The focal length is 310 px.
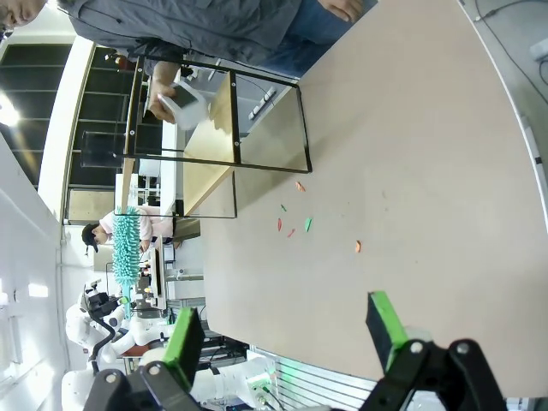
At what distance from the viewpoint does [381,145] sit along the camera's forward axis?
434 mm

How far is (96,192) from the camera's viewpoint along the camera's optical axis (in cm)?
529.1

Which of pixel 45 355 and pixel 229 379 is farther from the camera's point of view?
pixel 45 355

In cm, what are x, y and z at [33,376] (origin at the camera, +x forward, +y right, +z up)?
(274.4, -319.5, -218.7)

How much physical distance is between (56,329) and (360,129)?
234.19 inches

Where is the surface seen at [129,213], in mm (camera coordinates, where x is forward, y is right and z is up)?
(979, -496, -7)

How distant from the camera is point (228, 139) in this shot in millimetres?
540

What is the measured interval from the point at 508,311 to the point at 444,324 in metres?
0.091

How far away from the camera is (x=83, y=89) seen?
5153 millimetres

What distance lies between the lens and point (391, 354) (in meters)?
0.098

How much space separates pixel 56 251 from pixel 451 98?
19.766 ft

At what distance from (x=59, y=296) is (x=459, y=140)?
6.310 m

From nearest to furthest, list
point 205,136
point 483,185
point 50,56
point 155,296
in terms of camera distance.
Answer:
point 483,185, point 205,136, point 155,296, point 50,56

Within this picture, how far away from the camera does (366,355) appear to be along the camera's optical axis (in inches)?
17.49

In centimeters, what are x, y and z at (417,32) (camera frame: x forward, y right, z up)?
(35.6, 20.5, 25.7)

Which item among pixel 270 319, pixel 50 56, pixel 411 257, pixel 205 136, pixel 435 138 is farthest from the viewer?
pixel 50 56

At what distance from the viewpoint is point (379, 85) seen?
0.432 meters

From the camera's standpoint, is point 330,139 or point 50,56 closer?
point 330,139

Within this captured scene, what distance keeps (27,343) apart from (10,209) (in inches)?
69.41

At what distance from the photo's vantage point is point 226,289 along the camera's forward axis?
39.48 inches

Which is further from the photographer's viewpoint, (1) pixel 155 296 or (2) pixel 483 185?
(1) pixel 155 296

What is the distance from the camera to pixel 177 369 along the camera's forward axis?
0.105 m

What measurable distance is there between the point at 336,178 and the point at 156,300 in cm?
245.0
